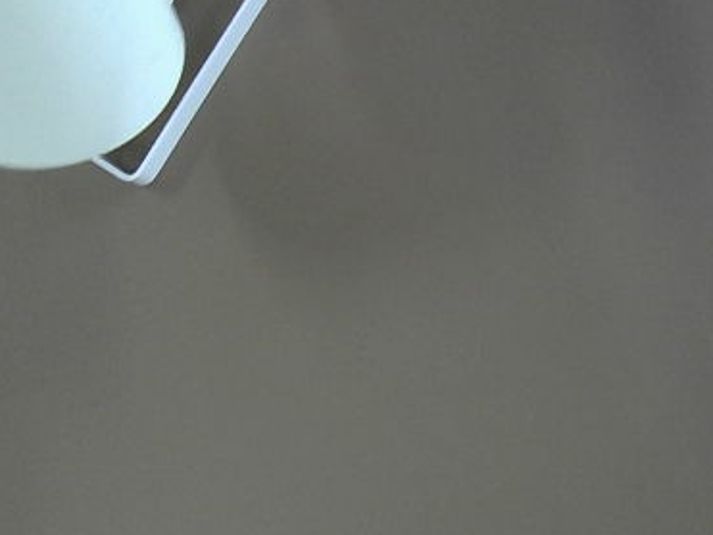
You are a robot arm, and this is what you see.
**What's the camera's distance to point 498,33 in inches?**
12.8 in

**depth of point 487,428
[inches]**
12.5 in

**the depth at point 619,131 in inches?**
12.5 in

**How far would I have to move to get from point 498,33 to point 60,49 in a straight line in inches?**
6.3 in

**Can you tell how far point 60,49 is from the camera in inches?**
9.1 in

**Is the distance from the camera to point 133,97 smaller than the distance from the camera to point 410,339?**
yes

**What depth does the camera see point 164,353 at in inches?**
13.4 in

**Tell me the distance between point 133,97 and point 164,353. [inches]**
4.7 in

